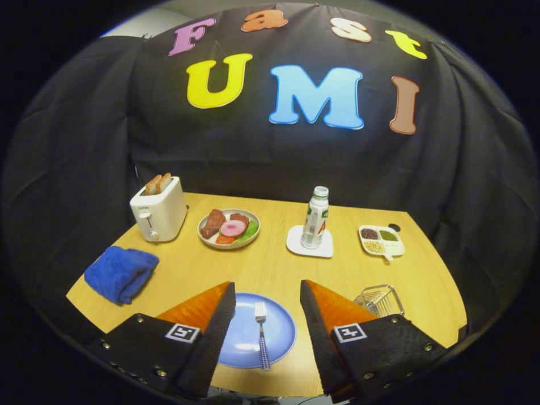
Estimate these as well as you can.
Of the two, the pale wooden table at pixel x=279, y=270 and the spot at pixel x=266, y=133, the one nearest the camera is the pale wooden table at pixel x=279, y=270.
